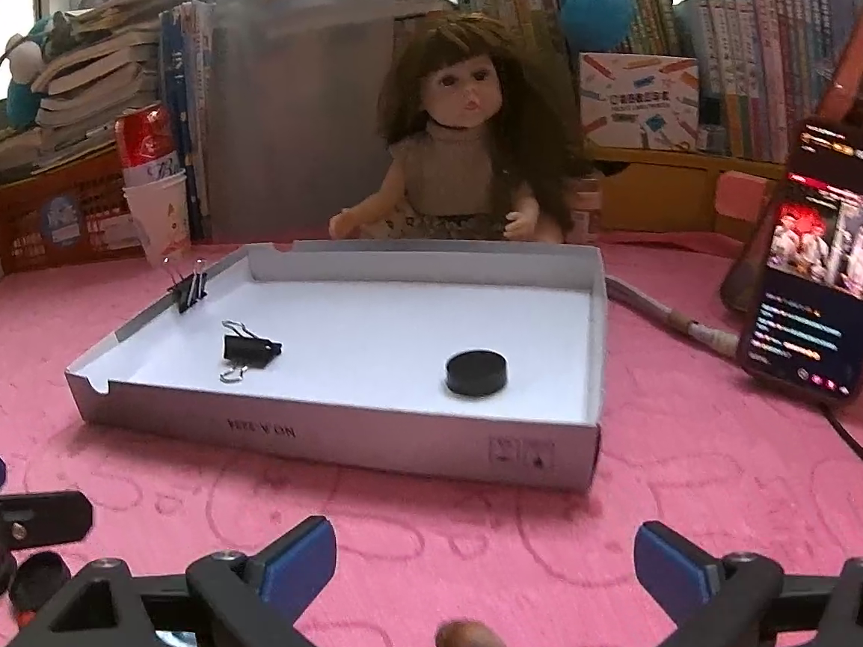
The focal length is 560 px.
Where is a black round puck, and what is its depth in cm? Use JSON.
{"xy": [474, 372], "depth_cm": 30.1}
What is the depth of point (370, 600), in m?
0.190
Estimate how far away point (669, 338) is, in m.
0.355
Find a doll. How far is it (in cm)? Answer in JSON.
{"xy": [457, 155], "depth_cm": 45.2}
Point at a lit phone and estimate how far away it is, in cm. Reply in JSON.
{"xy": [824, 260], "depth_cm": 27.5}
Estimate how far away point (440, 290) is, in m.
0.421
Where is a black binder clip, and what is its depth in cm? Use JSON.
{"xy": [250, 348], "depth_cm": 32.6}
